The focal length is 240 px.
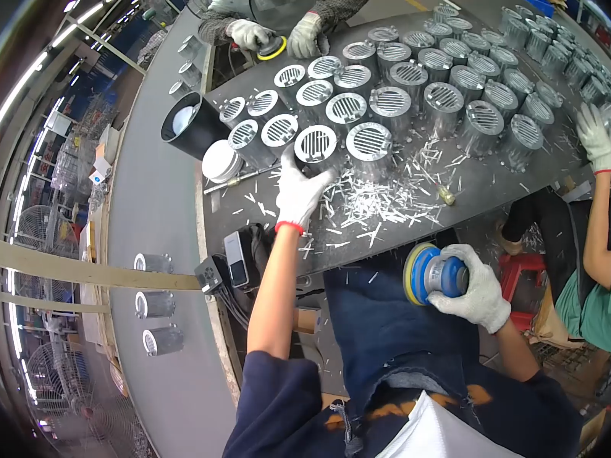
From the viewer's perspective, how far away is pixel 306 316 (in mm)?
1190

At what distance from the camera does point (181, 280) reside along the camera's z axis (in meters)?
0.516

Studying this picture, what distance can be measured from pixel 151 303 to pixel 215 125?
22.48 inches

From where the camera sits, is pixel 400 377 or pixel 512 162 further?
pixel 512 162

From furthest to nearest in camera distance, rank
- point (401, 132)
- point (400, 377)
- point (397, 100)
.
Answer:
point (401, 132) → point (397, 100) → point (400, 377)

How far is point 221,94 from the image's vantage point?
790 millimetres

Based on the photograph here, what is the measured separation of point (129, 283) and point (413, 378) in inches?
21.08

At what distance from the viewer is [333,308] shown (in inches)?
24.81

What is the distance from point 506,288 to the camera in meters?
0.786

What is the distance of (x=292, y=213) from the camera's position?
408 millimetres

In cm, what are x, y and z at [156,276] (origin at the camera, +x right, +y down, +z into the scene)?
(-33.5, 10.7, 44.3)

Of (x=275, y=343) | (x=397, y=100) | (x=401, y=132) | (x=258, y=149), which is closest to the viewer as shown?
(x=275, y=343)

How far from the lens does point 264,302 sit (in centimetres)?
36.7

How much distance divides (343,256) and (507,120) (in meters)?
0.501

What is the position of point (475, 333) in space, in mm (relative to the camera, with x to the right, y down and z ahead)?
(380, 239, 389)

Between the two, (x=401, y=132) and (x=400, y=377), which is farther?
(x=401, y=132)

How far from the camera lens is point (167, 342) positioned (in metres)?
0.587

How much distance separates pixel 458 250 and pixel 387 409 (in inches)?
10.04

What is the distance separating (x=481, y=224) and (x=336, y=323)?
40.40 inches

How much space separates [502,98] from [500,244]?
0.950 m

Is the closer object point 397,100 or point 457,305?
point 457,305

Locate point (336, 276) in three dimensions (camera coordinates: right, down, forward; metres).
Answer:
(0.088, 0.136, 0.662)

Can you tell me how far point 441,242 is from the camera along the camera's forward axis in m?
0.597
